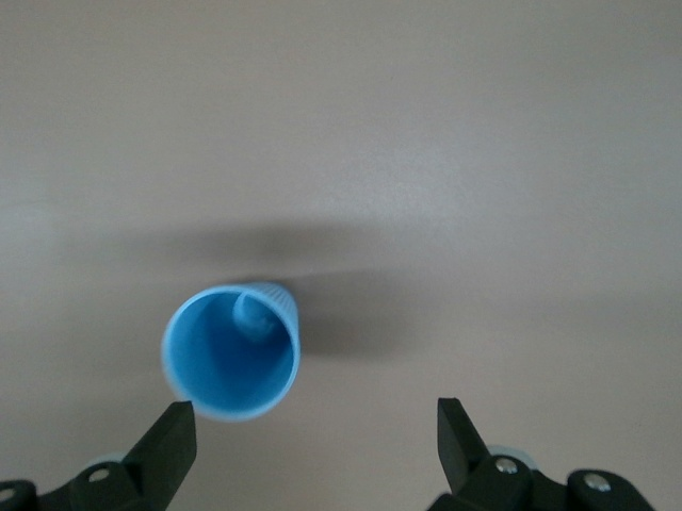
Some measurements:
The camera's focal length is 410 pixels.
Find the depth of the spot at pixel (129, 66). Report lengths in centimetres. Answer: 32.8 centimeters
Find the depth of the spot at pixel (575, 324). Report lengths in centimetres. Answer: 35.0 centimeters
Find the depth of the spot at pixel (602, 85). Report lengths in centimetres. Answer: 33.1 centimeters
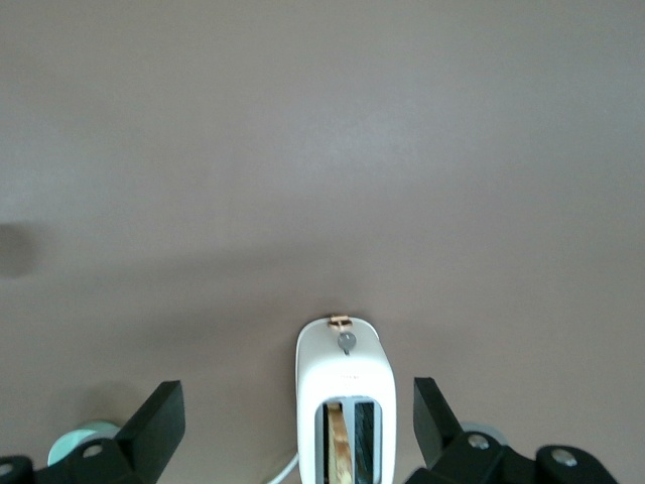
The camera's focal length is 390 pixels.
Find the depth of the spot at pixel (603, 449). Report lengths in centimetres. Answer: 70.9 centimeters
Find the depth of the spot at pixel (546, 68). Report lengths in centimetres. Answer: 60.1 centimeters
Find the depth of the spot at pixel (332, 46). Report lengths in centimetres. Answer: 58.6 centimeters
